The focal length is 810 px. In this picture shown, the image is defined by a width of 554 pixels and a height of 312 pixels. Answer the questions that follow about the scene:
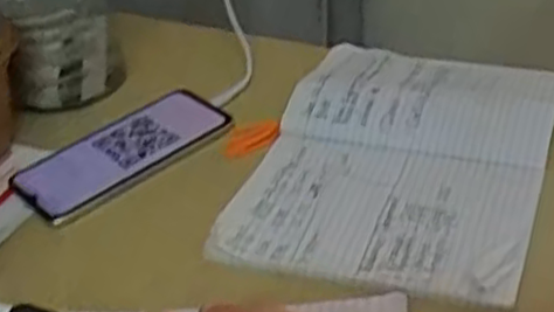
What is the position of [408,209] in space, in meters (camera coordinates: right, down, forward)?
(0.085, 0.035, 0.525)

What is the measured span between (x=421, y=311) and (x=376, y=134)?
17.0cm

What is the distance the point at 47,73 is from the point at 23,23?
4.7 cm

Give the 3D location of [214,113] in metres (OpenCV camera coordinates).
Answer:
(-0.048, -0.033, 0.639)

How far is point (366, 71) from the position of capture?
0.64 metres

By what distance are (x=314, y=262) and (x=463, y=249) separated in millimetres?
92

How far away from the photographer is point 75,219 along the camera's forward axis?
0.57 metres

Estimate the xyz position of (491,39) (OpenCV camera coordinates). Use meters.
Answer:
(0.398, -0.217, 1.487)

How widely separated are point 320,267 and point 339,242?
21 mm

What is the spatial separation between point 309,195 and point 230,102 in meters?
0.16

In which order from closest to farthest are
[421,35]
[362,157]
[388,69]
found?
1. [362,157]
2. [388,69]
3. [421,35]

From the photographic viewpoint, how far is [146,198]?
58.4 centimetres

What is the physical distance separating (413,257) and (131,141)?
0.24m

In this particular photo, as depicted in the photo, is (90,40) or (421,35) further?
(421,35)

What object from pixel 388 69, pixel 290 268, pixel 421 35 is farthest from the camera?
pixel 421 35

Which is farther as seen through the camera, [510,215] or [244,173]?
[244,173]

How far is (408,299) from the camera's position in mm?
462

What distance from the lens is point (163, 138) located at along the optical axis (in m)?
0.62

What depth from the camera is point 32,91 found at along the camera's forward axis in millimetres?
680

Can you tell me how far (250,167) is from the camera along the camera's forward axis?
600mm

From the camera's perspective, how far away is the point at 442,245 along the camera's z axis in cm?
50.7

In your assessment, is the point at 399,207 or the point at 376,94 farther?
the point at 376,94

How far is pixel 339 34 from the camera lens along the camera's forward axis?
1138 mm
